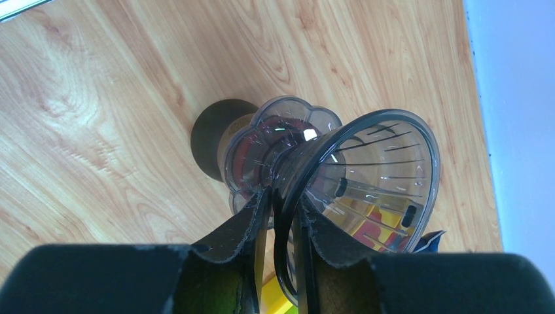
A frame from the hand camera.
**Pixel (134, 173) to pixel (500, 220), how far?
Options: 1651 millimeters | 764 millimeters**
764 millimeters

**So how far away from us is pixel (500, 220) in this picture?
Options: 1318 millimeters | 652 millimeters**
652 millimeters

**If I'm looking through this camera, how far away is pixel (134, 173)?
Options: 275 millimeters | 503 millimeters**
275 millimeters

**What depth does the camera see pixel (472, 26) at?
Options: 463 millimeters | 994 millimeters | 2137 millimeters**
463 millimeters

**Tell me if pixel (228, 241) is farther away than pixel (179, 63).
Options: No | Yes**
No

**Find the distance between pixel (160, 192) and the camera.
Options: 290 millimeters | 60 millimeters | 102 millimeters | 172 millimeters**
290 millimeters

